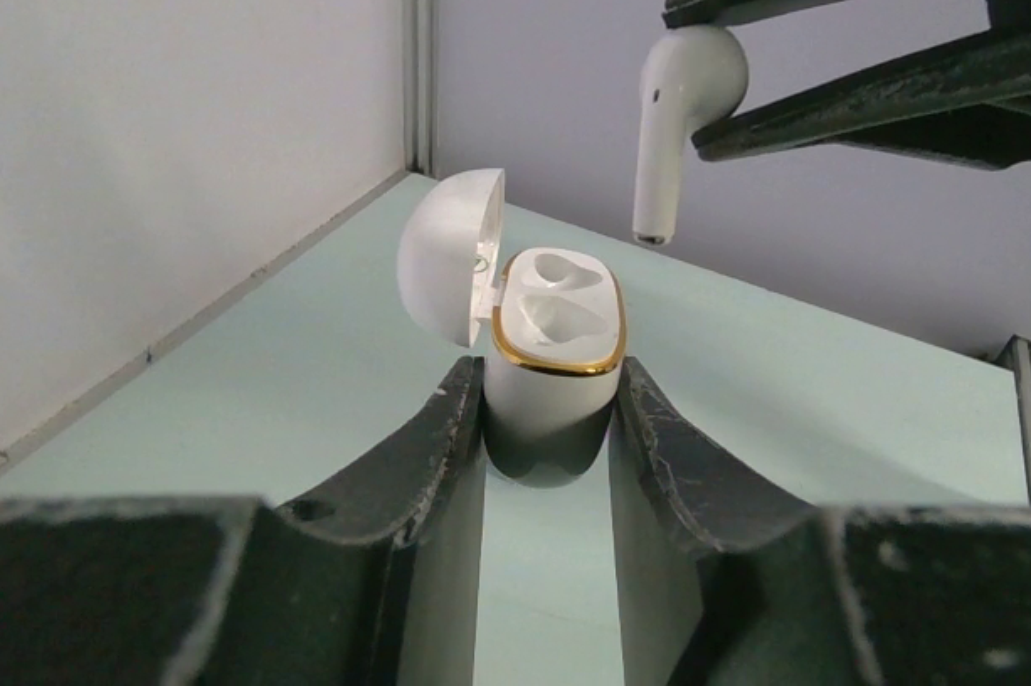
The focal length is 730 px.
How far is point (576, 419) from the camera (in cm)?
11.6
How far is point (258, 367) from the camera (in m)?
0.616
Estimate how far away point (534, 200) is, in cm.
92.2
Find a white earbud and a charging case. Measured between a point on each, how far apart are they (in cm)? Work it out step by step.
White earbud: pixel (693, 71), depth: about 9.7 cm
Charging case: pixel (550, 306), depth: about 11.9 cm
Difference in the image plane: about 3.8 cm
Depth difference = 11.9 - 9.7 = 2.2 cm
Straight-line distance = sqrt(difference in the image plane^2 + depth difference^2) = sqrt(3.8^2 + 2.2^2) = 4.4 cm
